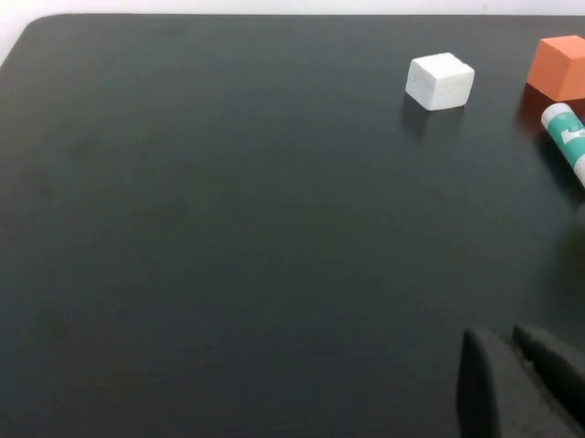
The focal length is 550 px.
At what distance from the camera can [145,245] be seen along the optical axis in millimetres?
289

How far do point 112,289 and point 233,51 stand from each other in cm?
29.8

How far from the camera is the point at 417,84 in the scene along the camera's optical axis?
43.2 centimetres

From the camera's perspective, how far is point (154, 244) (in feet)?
0.952

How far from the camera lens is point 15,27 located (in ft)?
1.783

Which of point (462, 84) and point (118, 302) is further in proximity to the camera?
point (462, 84)

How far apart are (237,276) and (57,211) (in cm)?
11.2

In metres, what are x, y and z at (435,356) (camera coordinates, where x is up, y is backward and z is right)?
(-0.057, -0.242, 0.061)

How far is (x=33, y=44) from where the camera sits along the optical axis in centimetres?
48.6

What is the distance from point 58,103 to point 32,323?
213 millimetres

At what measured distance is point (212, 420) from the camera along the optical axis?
0.699ft

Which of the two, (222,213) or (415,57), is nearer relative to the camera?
(222,213)

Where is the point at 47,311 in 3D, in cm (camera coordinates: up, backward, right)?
(-3.9, -25.1, -11.0)

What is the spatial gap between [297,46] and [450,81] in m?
0.159

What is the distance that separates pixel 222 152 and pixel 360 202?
99 millimetres

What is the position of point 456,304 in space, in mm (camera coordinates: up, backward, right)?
(-38, -267, 77)

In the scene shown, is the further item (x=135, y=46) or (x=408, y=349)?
(x=135, y=46)

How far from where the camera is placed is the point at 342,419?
8.51 inches

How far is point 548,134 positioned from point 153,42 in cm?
34.0

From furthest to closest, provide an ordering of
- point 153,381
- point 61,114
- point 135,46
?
point 135,46 > point 61,114 > point 153,381

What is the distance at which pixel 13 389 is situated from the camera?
0.219 m

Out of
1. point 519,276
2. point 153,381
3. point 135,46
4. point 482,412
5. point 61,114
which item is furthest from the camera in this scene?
point 135,46

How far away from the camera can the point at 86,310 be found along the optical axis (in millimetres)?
253
